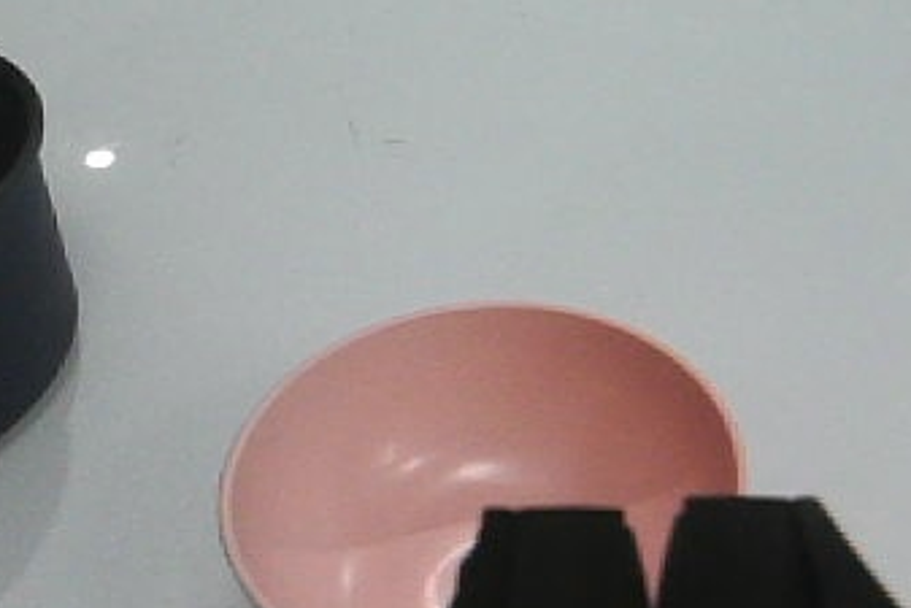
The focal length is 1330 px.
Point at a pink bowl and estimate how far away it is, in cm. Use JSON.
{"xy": [447, 414], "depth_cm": 39.7}
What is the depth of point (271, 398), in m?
0.36
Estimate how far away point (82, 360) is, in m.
0.46
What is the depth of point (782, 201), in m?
0.55
